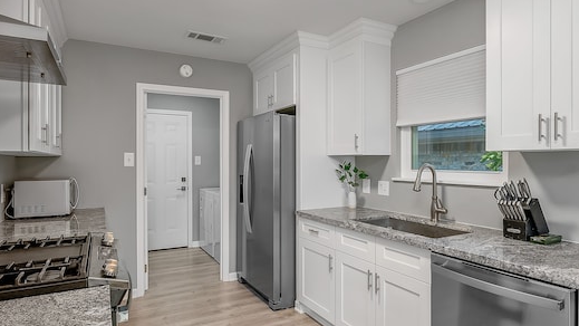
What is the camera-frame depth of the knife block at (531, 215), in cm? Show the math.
Edge pixels: (502, 231), (544, 217)
True span across the line of sight ≈ 22.7 cm
Apparent span = √((544 - 502)² + (231 - 217)²) = 44 px
Focal length ≈ 360 px
Depth = focal length · true span / apparent span = 360 · 22.7 / 44 = 185.7 cm
